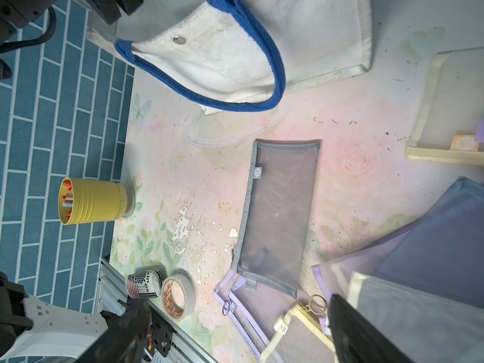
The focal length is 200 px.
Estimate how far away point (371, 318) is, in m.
0.235
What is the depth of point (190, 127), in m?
0.497
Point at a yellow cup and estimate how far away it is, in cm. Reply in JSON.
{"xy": [102, 199], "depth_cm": 55.2}
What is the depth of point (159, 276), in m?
0.505
